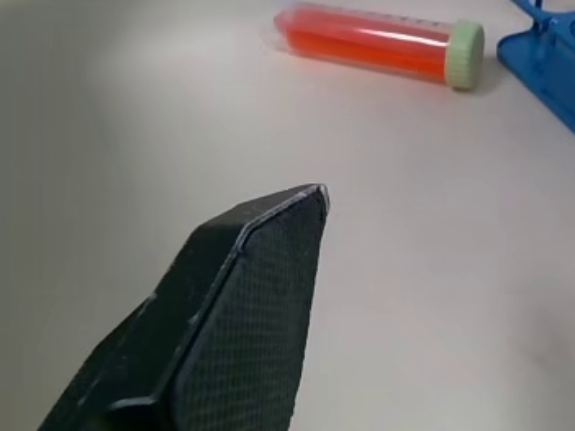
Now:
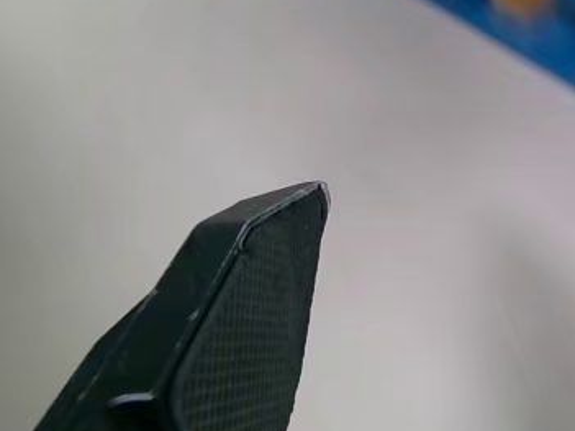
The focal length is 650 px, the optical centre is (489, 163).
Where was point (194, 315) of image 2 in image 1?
on the gripper
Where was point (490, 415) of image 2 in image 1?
out of view
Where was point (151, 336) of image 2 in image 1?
on the gripper
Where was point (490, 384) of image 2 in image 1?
out of view
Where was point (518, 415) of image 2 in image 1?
out of view
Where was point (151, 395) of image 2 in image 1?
on the gripper
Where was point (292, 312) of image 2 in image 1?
on the gripper
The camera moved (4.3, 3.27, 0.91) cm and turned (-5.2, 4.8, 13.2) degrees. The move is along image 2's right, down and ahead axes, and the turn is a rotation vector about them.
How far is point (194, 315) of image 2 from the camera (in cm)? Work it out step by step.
In image 1: it moves with the camera, so can't triangulate
Depth ≈ 6.2 cm
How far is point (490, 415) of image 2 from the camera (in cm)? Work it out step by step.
In image 1: out of view, so can't triangulate
Depth ≈ 15.7 cm
